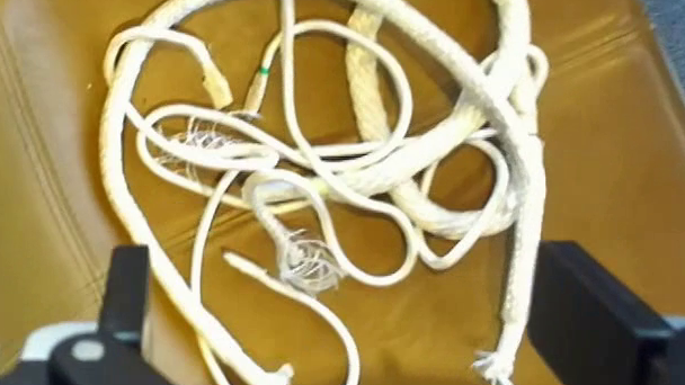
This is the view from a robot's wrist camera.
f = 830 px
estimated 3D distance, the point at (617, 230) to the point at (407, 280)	0.142 m
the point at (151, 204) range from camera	0.519 m
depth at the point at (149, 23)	0.505 m
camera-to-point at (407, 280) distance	0.554 m
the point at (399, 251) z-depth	0.550 m
